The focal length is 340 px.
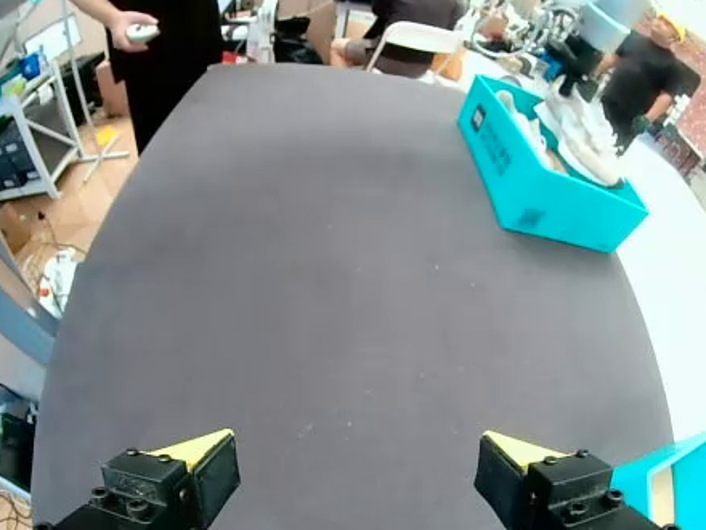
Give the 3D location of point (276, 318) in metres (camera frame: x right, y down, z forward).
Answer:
(-0.087, 0.060, 0.373)

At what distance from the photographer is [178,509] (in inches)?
2.31

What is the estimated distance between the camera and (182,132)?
575mm

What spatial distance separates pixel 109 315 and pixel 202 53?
2.759 ft

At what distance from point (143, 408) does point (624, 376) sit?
2.239 feet

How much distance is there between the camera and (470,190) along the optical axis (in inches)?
22.75

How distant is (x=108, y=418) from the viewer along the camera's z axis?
26.8cm

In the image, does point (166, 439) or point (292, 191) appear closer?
point (166, 439)

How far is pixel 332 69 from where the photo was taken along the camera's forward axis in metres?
0.833

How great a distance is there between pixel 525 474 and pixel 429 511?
276 mm

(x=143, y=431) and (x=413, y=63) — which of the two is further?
(x=413, y=63)

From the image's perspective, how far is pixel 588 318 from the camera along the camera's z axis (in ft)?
1.482

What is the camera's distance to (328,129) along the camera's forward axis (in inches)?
24.54

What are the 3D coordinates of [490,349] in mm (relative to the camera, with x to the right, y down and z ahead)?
(173, 102, 391)

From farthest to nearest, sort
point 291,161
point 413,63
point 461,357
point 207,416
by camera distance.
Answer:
1. point 413,63
2. point 291,161
3. point 461,357
4. point 207,416

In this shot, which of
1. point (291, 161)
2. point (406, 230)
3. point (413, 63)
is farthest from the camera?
point (413, 63)

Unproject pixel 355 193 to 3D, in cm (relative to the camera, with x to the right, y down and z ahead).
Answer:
(0.3, -11.1, 51.7)

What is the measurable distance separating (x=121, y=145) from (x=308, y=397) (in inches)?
89.02

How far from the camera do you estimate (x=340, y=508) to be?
261 millimetres

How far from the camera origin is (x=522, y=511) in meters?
0.063

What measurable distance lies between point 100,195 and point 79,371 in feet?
5.488

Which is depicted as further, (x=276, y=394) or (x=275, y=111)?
(x=275, y=111)

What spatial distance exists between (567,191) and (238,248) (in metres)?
0.494
